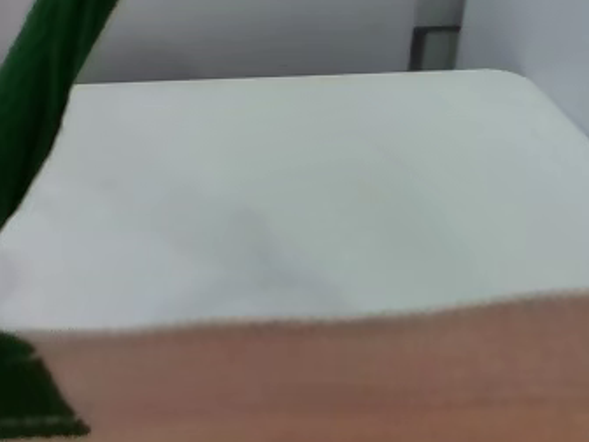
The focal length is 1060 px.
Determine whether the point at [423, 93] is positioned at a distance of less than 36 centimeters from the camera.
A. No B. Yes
A
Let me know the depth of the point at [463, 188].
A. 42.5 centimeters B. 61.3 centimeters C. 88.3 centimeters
B
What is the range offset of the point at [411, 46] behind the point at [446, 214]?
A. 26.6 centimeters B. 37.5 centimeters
A
